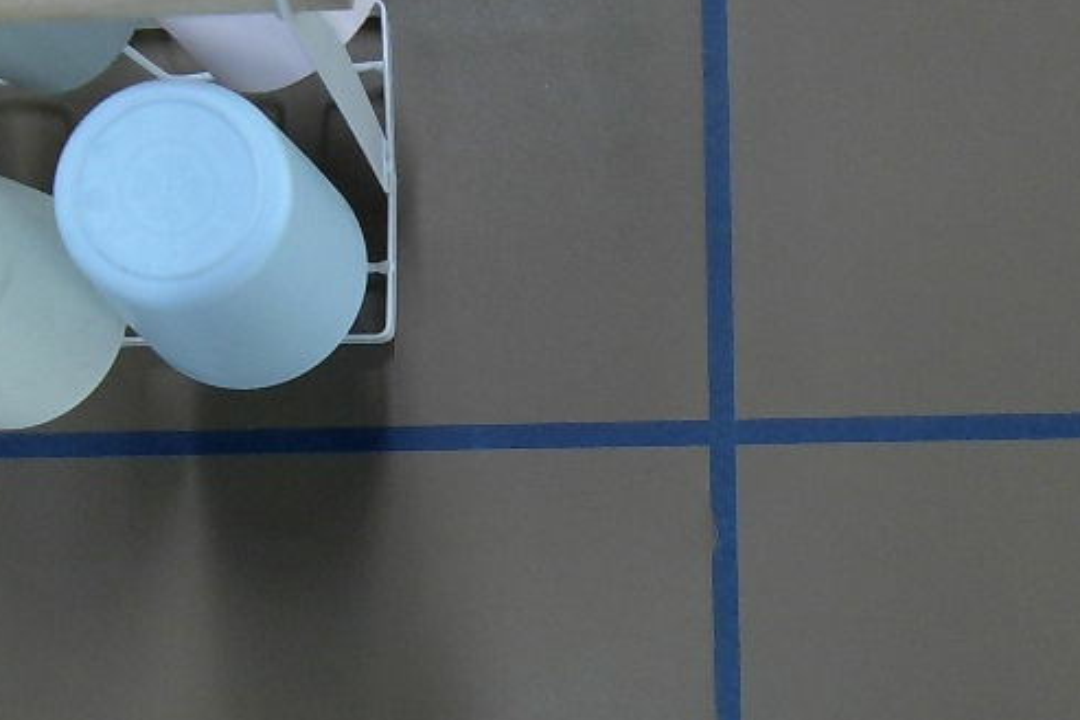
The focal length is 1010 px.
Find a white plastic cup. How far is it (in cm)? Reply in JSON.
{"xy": [224, 246], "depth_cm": 23.7}
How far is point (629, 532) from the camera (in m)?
0.389
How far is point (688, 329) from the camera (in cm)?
39.1
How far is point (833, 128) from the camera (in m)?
0.392
